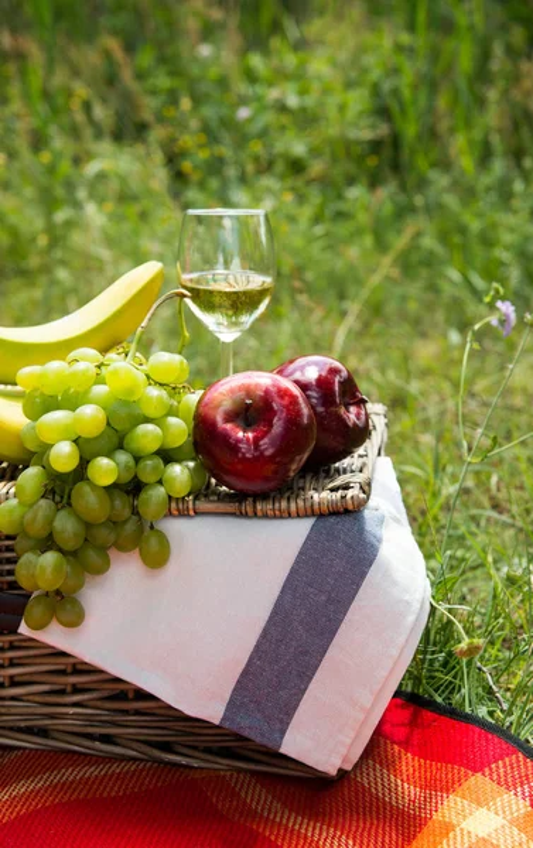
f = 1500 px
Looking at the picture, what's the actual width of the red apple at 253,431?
approx. 8.0 centimetres
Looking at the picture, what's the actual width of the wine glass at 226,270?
approx. 7.2 centimetres
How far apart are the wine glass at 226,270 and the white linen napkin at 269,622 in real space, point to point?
approx. 28.3 centimetres
